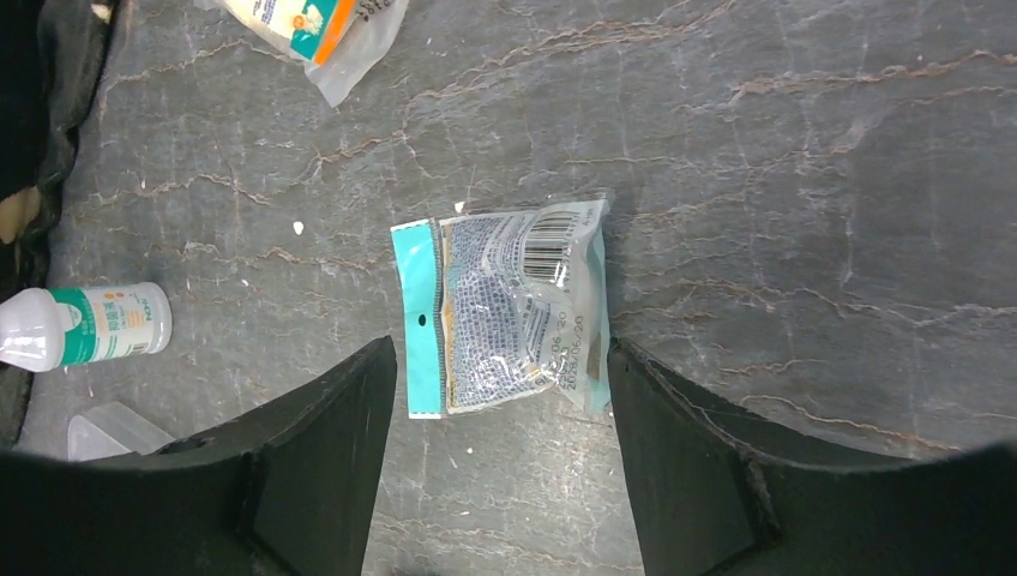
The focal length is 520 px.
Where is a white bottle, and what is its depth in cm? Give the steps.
Location: (68, 327)
Opposite edges: (83, 289), (86, 361)
Size in the image = √((86 - 83)² + (361 - 289)²) = 72 px
Physical size ≈ 4.1 cm
Distance from the camera = focal length × physical size / size in the image = 520 × 4.1 / 72 = 29.6 cm
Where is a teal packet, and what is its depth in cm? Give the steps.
Location: (503, 281)
Opposite edges: (499, 213), (505, 401)
Size in the image = √((505 - 499)² + (401 - 213)²) = 188 px
Physical size ≈ 6.6 cm
Distance from the camera = focal length × physical size / size in the image = 520 × 6.6 / 188 = 18.3 cm
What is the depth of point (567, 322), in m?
0.161
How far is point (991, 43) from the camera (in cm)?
11.9
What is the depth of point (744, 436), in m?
0.077
